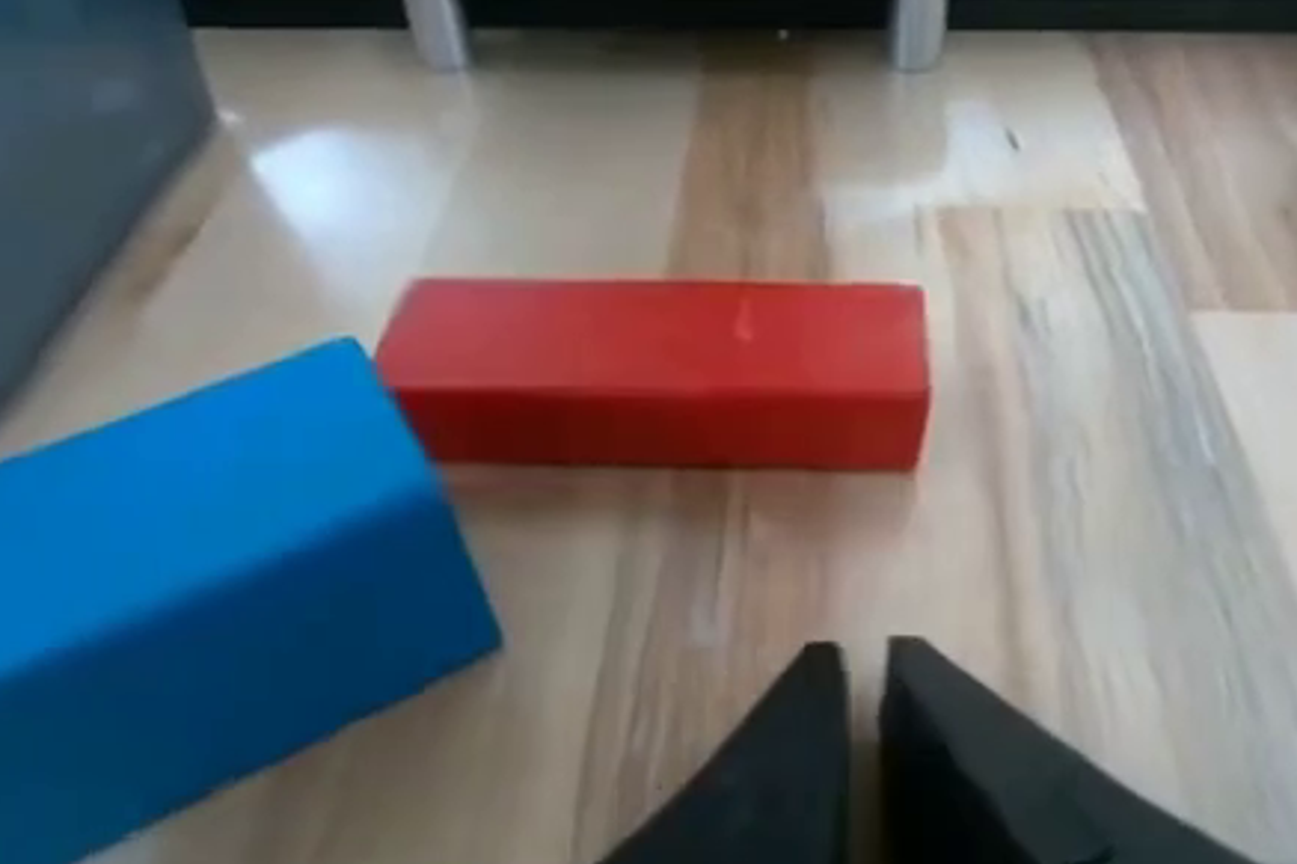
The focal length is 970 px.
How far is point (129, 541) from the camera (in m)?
0.092
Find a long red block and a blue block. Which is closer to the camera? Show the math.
Long red block: at (654, 369), depth ≈ 12.6 cm
Blue block: at (105, 624), depth ≈ 8.8 cm
Depths: 8.8 < 12.6
Closer to the camera: blue block
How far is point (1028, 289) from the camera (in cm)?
16.2
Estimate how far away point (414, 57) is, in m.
0.218
